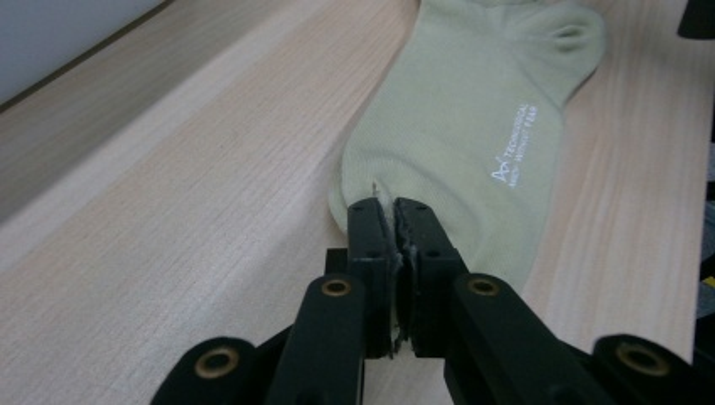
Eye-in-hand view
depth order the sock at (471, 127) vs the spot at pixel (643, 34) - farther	the spot at pixel (643, 34)
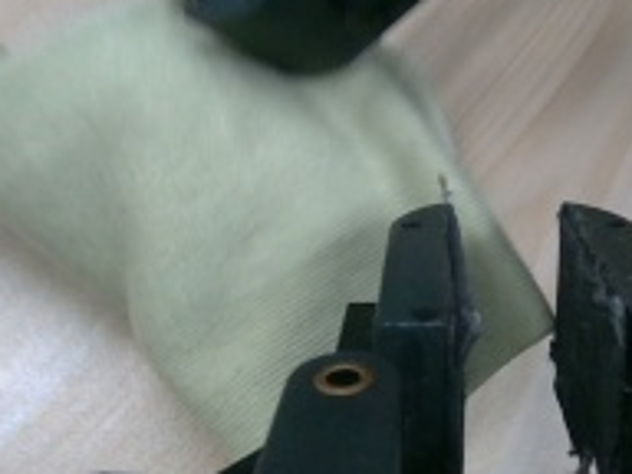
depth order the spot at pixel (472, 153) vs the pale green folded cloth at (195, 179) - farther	the spot at pixel (472, 153)
